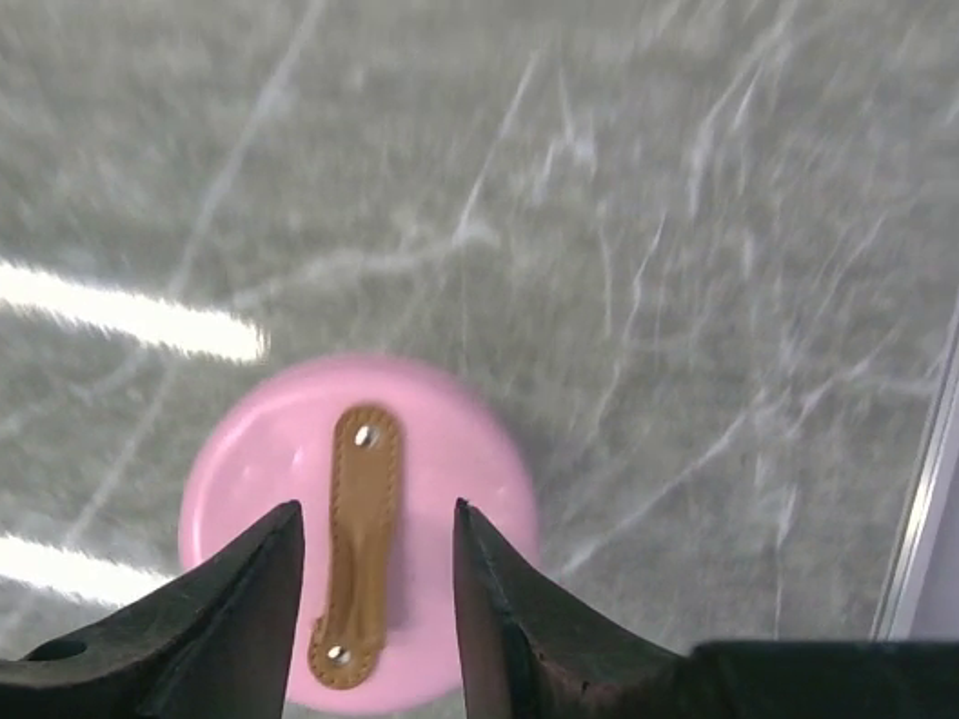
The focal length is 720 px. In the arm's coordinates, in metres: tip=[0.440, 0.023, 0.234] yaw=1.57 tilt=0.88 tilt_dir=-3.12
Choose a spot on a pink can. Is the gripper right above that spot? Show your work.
Pink can: at (453, 474)
Going straight down, the gripper lands at: (388, 498)
Gap right in the image ≈ 0.018 m
Gap up in the image ≈ 0.006 m
Image right, in the arm's axes = (cos(yaw), sin(yaw)) = (cos(1.57), sin(1.57)) = (0.001, 1.000)
Image up, in the arm's axes = (-sin(yaw), cos(yaw)) = (-1.000, 0.001)
Move = gap right · image right + gap up · image up = 0.018 · (0.001, 1.000) + 0.006 · (-1.000, 0.001) = (-0.006, 0.018) m
Target = tip + move = (0.440, 0.023) + (-0.006, 0.018) = (0.434, 0.041) m
Length of the move = √((-0.006)² + 0.018²) = 0.019 m
Lined up (within 0.02 m)? 0.019 < 0.02, so yes
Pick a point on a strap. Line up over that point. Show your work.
Strap: at (360, 545)
Going straight down, the gripper lands at: (388, 498)
Gap right in the image ≈ -0.008 m
Gap up in the image ≈ -0.013 m
Image right, in the arm's axes = (cos(yaw), sin(yaw)) = (cos(1.57), sin(1.57)) = (0.001, 1.000)
Image up, in the arm's axes = (-sin(yaw), cos(yaw)) = (-1.000, 0.001)
Move = gap right · image right + gap up · image up = -0.008 · (0.001, 1.000) + (-0.013) · (-1.000, 0.001) = (0.013, -0.008) m
Target = tip + move = (0.440, 0.023) + (0.013, -0.008) = (0.453, 0.015) m
Length of the move = √(0.013² + (-0.008)²) = 0.015 m
Lined up to begin with (within 0.02 m)? 0.015 < 0.02, so yes
